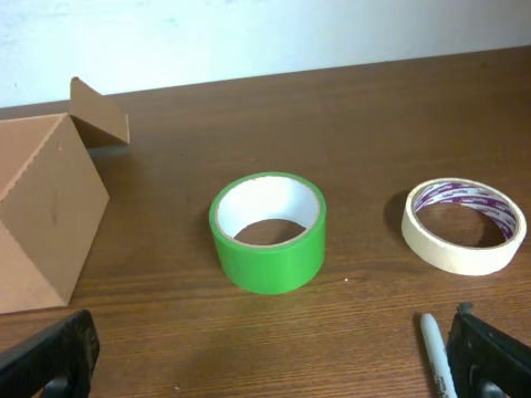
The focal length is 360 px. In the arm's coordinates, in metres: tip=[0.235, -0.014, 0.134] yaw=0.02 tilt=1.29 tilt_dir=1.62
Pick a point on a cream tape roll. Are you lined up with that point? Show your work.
Cream tape roll: at (465, 254)
Spot straight below the gripper: below the image
Error right in the image ≈ 0.132 m
Error up in the image ≈ 0.126 m
Image right, in the arm's axes = (cos(yaw), sin(yaw)) = (cos(0.02), sin(0.02)) = (1.000, 0.020)
Image up, in the arm's axes = (-sin(yaw), cos(yaw)) = (-0.020, 1.000)
Move = error right × image right + error up × image up = 0.132 × (1.000, 0.020) + 0.126 × (-0.020, 1.000) = (0.129, 0.129) m
New position = tip + move = (0.235, -0.014) + (0.129, 0.129) = (0.364, 0.115) m
Length of the move = √(0.129² + 0.129²) = 0.182 m
Lined up (within 0.02 m)? 0.182 ≥ 0.02, so no
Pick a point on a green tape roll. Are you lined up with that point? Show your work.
Green tape roll: at (268, 262)
Spot straight below the gripper: below the image
Error right in the image ≈ -0.014 m
Error up in the image ≈ 0.111 m
Image right, in the arm's axes = (cos(yaw), sin(yaw)) = (cos(0.02), sin(0.02)) = (1.000, 0.020)
Image up, in the arm's axes = (-sin(yaw), cos(yaw)) = (-0.020, 1.000)
Move = error right × image right + error up × image up = -0.014 × (1.000, 0.020) + 0.111 × (-0.020, 1.000) = (-0.016, 0.111) m
New position = tip + move = (0.235, -0.014) + (-0.016, 0.111) = (0.219, 0.097) m
Length of the move = √((-0.016)² + 0.111²) = 0.112 m
Lined up (within 0.02 m)? 0.112 ≥ 0.02, so no
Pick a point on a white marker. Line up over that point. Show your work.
White marker: at (436, 356)
Spot straight below the gripper: below the image
Error right in the image ≈ 0.092 m
Error up in the image ≈ 0.058 m
Image right, in the arm's axes = (cos(yaw), sin(yaw)) = (cos(0.02), sin(0.02)) = (1.000, 0.020)
Image up, in the arm's axes = (-sin(yaw), cos(yaw)) = (-0.020, 1.000)
Move = error right × image right + error up × image up = 0.092 × (1.000, 0.020) + 0.058 × (-0.020, 1.000) = (0.091, 0.060) m
New position = tip + move = (0.235, -0.014) + (0.091, 0.060) = (0.326, 0.046) m
Length of the move = √(0.091² + 0.060²) = 0.109 m
Lined up already (within 0.02 m)? 0.109 ≥ 0.02, so no
